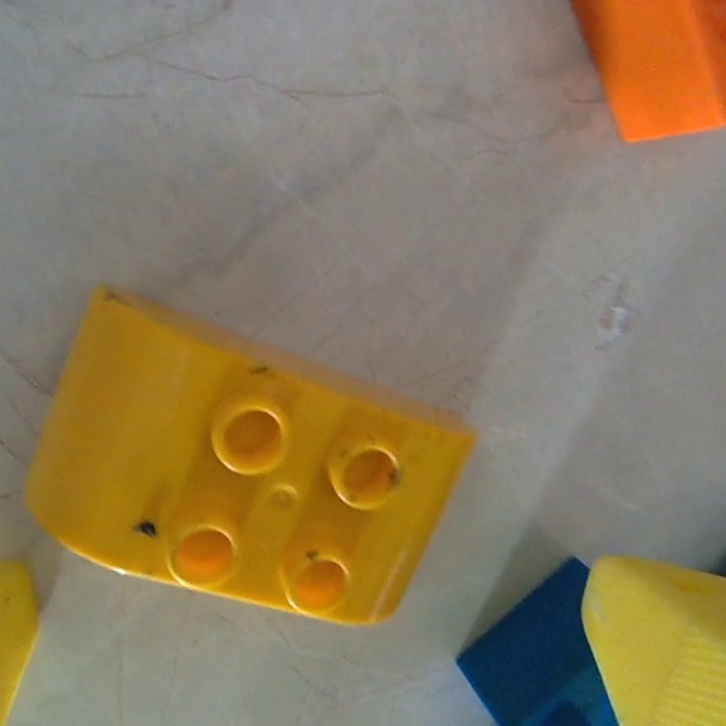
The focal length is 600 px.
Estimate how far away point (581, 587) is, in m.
0.11
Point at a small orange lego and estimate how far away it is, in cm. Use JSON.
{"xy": [682, 64], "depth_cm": 8.0}
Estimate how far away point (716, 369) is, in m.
0.11
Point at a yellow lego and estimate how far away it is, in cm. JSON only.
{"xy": [218, 465], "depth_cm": 7.3}
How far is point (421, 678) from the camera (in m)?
0.12
